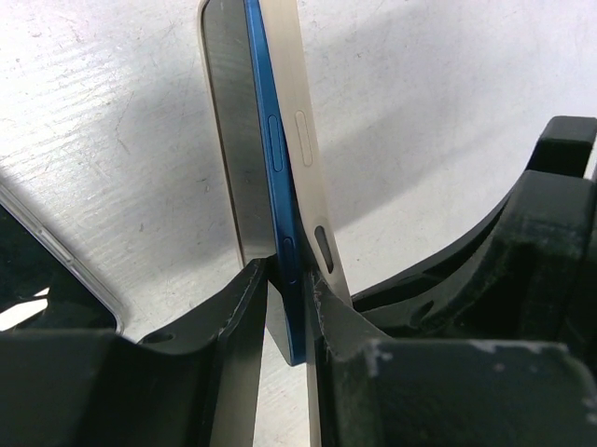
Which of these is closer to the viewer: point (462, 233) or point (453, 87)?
point (453, 87)
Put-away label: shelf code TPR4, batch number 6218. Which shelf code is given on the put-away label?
The shelf code is TPR4.
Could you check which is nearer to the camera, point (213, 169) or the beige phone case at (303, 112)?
the beige phone case at (303, 112)
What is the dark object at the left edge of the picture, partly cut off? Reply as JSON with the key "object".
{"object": "black phone"}
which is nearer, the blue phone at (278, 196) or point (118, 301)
the blue phone at (278, 196)
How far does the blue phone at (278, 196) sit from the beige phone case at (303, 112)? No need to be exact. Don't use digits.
thirty-one millimetres
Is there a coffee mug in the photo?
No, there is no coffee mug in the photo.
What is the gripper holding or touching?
a blue phone with a beige case
